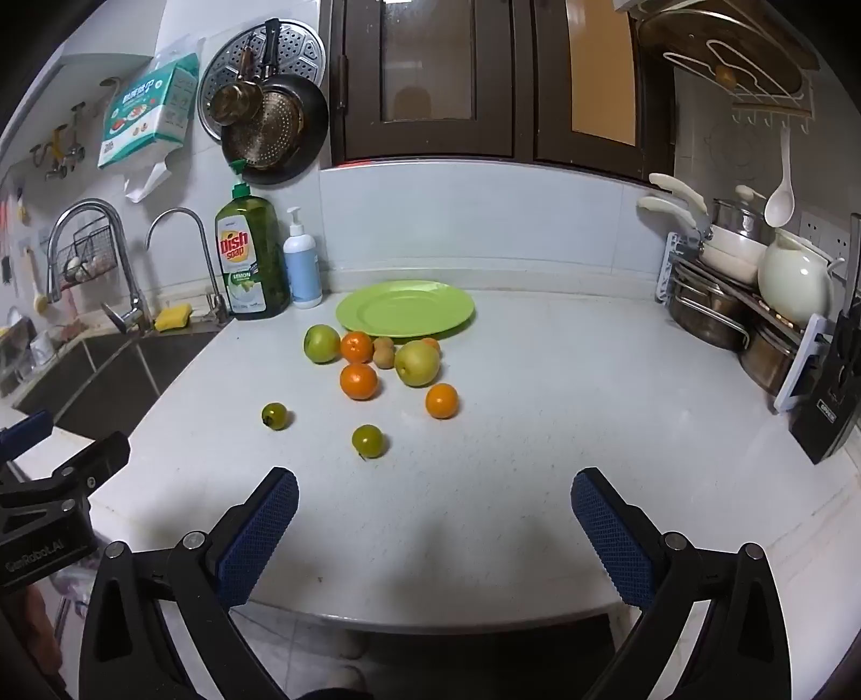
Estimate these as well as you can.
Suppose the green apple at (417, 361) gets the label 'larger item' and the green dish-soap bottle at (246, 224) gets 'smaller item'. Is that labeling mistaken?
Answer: yes
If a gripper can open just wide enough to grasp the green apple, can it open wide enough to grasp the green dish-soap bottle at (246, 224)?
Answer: no
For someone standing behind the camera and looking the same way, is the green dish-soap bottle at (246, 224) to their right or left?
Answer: left
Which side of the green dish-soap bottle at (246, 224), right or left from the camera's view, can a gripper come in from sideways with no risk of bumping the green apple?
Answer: left
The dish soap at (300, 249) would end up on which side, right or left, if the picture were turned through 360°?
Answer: left
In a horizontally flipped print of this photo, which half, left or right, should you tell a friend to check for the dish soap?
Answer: right
